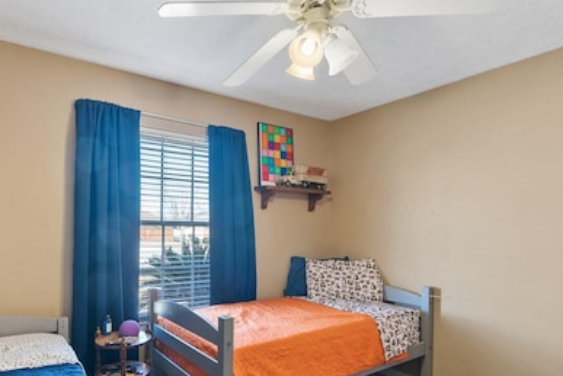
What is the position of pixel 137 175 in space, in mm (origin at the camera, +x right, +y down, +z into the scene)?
(-1050, -82, 2506)

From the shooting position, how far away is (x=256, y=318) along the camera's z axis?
2387mm

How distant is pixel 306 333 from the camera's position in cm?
208

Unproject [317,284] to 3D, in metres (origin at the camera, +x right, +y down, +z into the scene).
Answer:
(0.30, 0.89, 3.23)

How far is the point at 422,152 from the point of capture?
125 inches

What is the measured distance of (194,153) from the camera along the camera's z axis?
9.76 ft

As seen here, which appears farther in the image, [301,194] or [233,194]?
[301,194]

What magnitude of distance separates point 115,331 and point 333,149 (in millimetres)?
2723

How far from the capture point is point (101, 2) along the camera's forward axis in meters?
1.84

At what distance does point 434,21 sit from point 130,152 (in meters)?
1.99

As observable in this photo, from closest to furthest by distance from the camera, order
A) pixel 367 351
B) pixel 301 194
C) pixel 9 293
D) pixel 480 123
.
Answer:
pixel 9 293, pixel 367 351, pixel 480 123, pixel 301 194

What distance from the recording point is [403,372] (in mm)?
3031

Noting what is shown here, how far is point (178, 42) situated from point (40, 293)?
5.89 ft

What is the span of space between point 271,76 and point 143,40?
3.17 feet

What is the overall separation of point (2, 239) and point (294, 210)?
243 cm

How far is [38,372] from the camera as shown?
53.4 inches

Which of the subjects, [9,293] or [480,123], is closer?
[9,293]

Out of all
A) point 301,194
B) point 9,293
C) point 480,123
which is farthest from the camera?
point 301,194

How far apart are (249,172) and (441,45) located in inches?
63.4

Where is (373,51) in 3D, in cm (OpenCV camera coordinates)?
(55, -83, 252)

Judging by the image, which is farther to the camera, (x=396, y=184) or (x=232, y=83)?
(x=396, y=184)

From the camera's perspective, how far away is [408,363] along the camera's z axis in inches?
120

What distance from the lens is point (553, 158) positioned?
254cm
